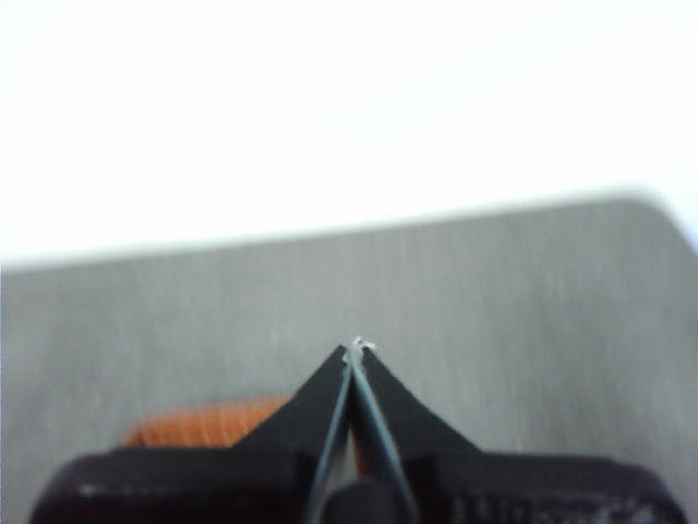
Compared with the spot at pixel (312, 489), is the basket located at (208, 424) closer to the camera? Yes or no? No.
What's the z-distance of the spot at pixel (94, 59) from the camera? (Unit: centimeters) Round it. Around 55 cm.
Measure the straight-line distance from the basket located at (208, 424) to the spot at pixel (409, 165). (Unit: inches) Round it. Around 16 in.
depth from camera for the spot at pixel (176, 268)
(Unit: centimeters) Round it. Around 72 cm.
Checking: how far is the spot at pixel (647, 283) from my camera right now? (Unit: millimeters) Around 614 mm.
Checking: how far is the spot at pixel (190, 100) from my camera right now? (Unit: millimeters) Around 585 mm.
